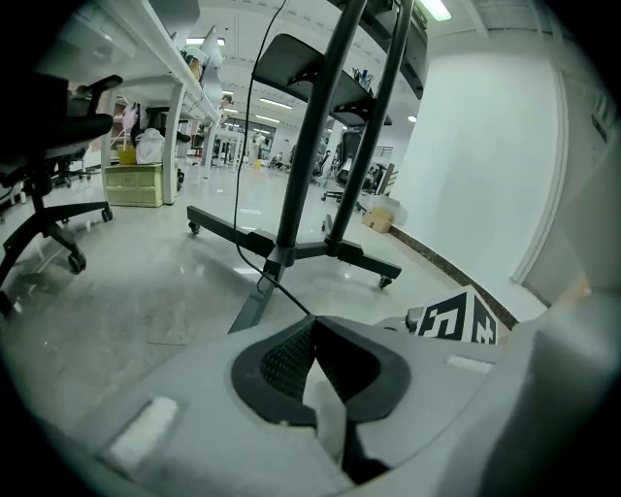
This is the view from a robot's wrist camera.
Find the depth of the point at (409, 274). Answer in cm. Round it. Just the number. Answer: 75
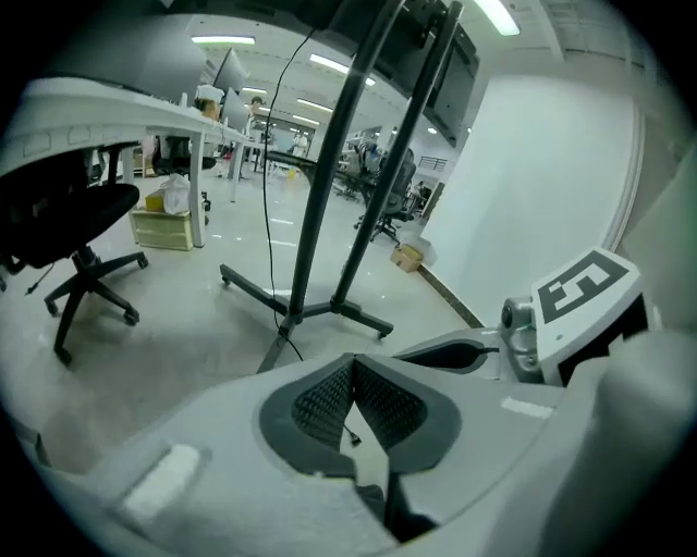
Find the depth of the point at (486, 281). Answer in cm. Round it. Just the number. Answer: 108
